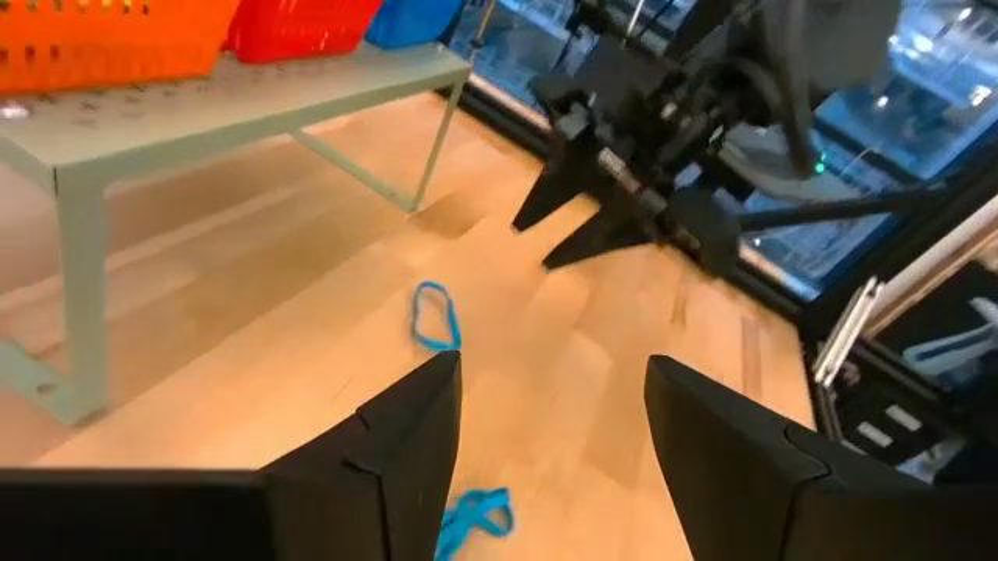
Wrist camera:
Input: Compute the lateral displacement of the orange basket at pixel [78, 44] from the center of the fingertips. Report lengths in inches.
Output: Just about 6.0 in to the left.
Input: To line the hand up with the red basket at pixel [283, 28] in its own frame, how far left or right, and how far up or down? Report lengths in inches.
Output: Shift 4.8 in to the left and 3.6 in up.
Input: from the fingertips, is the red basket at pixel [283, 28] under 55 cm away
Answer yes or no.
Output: Yes.
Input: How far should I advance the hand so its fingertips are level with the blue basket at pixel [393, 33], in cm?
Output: Approx. 28.2 cm.
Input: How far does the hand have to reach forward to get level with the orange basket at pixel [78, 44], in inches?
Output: Around 3.4 in forward.
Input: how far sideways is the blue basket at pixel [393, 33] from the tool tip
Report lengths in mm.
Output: Around 86 mm to the left.
